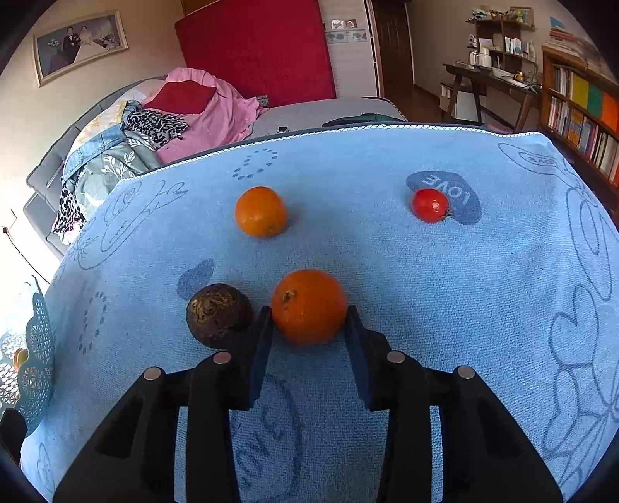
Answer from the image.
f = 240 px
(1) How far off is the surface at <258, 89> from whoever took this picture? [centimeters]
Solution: 229.3 centimeters
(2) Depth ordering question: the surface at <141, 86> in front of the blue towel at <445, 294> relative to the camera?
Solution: no
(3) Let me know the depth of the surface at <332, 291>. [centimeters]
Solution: 10.9 centimeters
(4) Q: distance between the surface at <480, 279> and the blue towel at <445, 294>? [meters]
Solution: 0.029 meters
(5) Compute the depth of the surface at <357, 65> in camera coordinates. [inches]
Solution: 86.7 inches
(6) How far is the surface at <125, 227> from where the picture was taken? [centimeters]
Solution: 22.6 centimeters
